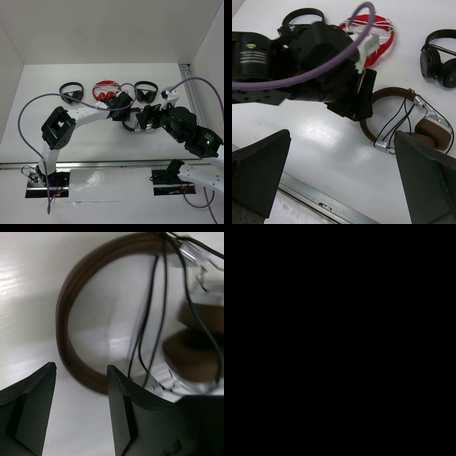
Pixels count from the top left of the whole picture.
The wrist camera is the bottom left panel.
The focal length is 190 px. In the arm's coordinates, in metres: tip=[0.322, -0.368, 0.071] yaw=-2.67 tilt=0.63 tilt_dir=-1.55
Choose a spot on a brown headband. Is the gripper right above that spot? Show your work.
Brown headband: at (66, 326)
Spot straight below the gripper: (72, 355)
Offset right in the image ≈ -0.005 m
Offset up in the image ≈ 0.028 m
Image right, in the arm's axes = (cos(yaw), sin(yaw)) = (cos(-2.67), sin(-2.67)) = (-0.891, -0.454)
Image up, in the arm's axes = (-sin(yaw), cos(yaw)) = (0.454, -0.891)
Move = offset right · image right + offset up · image up = -0.005 · (-0.891, -0.454) + 0.028 · (0.454, -0.891) = (0.017, -0.023) m
Target = tip + move = (0.322, -0.368) + (0.017, -0.023) = (0.339, -0.391) m
Distance to move = √(0.017² + (-0.023)²) = 0.029 m
Lined up (within 0.02 m)? 0.029 ≥ 0.02, so no
